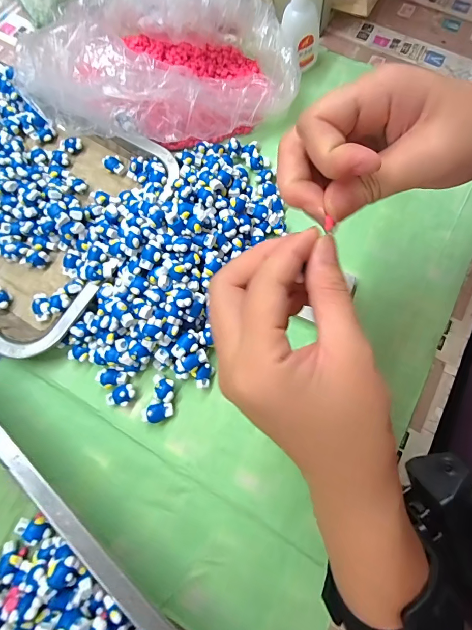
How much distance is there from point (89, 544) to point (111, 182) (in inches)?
10.90

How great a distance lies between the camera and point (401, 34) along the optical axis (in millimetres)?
328

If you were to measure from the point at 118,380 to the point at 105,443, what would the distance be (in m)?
0.04

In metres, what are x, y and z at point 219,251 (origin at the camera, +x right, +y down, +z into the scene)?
(-0.011, -0.055, 0.285)

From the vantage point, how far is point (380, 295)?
0.28 m

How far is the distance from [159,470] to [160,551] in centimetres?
4.9

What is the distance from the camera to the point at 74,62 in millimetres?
263

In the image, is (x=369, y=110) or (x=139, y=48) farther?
(x=139, y=48)

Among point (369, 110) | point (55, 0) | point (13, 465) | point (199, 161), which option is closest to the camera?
point (369, 110)

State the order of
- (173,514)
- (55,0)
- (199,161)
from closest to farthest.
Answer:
(173,514) < (199,161) < (55,0)

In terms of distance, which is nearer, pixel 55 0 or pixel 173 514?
pixel 173 514

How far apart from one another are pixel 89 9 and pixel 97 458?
0.41 metres

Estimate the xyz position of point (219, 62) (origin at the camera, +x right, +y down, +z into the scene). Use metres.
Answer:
(-0.016, -0.261, 0.325)

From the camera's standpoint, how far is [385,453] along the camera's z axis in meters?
0.15

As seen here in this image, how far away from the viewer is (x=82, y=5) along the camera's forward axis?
0.32 meters

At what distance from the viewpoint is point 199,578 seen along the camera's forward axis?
0.27 meters

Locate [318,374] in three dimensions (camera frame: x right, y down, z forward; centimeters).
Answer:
(3.5, 2.3, 14.6)

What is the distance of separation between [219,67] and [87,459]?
366 mm

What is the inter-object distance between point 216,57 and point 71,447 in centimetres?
37.3

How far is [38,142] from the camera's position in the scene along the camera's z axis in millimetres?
340

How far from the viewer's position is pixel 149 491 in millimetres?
279

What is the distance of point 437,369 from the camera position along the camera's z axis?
26.8 cm
